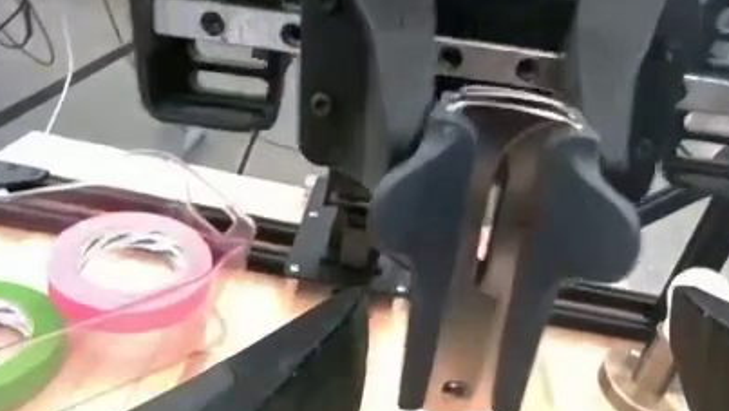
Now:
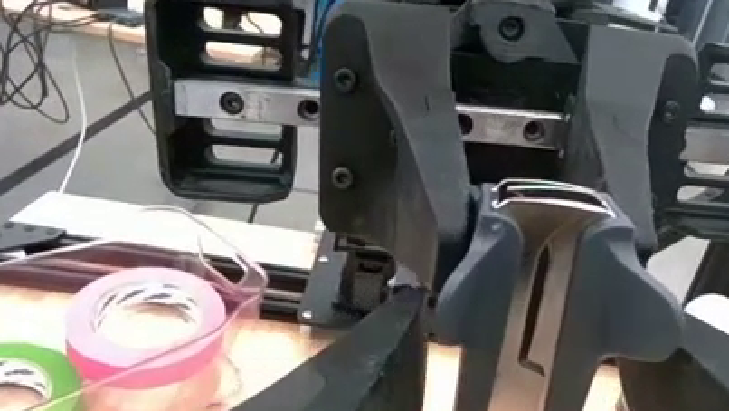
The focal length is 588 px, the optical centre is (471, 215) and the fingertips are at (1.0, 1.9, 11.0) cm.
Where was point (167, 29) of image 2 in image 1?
out of view
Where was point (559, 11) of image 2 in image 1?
out of view
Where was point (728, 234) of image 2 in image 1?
[726, 192]
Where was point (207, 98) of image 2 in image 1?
[187, 17]
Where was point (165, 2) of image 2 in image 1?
out of view
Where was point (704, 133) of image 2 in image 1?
[707, 80]
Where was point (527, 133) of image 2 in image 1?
[520, 71]
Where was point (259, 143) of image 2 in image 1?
[245, 72]
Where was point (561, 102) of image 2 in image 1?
[557, 40]
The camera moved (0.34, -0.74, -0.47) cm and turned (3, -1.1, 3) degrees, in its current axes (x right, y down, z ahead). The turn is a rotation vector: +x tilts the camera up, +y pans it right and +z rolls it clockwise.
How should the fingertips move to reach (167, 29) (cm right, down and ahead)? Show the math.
In image 1: out of view, so can't triangulate
Depth ~ 14.6 cm
Right of the camera = (x - centre x) * depth / focal length = (167 - 471) * 14.6 / 588 = -7.5 cm
Down from the camera = (y - centre y) * depth / focal length = (29 - 215) * 14.6 / 588 = -4.6 cm
Offset = (right, down, depth) - fingertips = (-7.5, -4.6, 14.6) - (1.0, 1.9, 11.0) = (-8.5, -6.5, 3.6) cm
Between the fingers? no
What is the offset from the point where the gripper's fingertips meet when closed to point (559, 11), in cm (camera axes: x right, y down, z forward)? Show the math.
In image 1: out of view, so can't triangulate
Depth ~ 17.1 cm
Right of the camera = (x - centre x) * depth / focal length = (559 - 471) * 17.1 / 588 = 2.6 cm
Down from the camera = (y - centre y) * depth / focal length = (11 - 215) * 17.1 / 588 = -5.9 cm
Offset = (right, down, depth) - fingertips = (2.6, -5.9, 17.1) - (1.0, 1.9, 11.0) = (1.6, -7.8, 6.1) cm
Between the fingers? no
